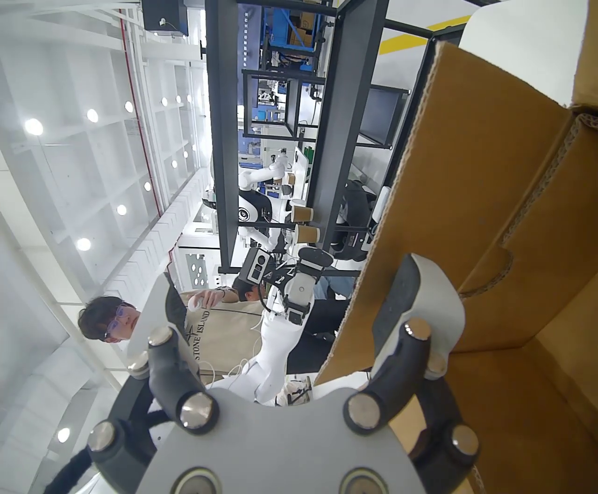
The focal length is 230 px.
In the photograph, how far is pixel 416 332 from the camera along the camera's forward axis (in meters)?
0.067

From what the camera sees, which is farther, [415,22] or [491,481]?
[415,22]

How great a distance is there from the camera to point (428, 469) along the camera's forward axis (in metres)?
0.056

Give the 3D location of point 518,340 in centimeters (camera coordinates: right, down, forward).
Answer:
(24.1, 9.4, 22.4)

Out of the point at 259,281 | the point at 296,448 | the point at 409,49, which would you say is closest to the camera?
the point at 296,448

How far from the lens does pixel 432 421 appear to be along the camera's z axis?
0.067 m

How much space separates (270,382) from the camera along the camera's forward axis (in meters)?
0.666

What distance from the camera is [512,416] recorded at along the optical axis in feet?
0.604

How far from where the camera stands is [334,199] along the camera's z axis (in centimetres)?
66.2

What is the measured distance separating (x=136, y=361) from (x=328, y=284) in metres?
1.612

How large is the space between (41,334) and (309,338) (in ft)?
13.238

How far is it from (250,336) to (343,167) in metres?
0.705

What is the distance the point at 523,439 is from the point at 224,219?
0.683m

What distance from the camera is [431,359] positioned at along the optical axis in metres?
0.070

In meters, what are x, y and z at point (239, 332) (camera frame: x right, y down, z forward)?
(-0.211, 0.331, 0.909)

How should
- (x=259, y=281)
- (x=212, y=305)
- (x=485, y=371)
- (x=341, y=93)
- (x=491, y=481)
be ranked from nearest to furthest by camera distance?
(x=491, y=481)
(x=485, y=371)
(x=259, y=281)
(x=341, y=93)
(x=212, y=305)

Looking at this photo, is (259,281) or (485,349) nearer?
(485,349)

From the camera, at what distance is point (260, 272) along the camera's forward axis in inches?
16.63

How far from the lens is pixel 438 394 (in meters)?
0.070

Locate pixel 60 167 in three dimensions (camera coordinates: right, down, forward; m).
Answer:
(-3.385, -1.221, 3.075)

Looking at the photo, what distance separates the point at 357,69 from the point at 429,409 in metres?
0.655

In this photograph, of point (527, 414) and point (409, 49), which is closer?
point (527, 414)
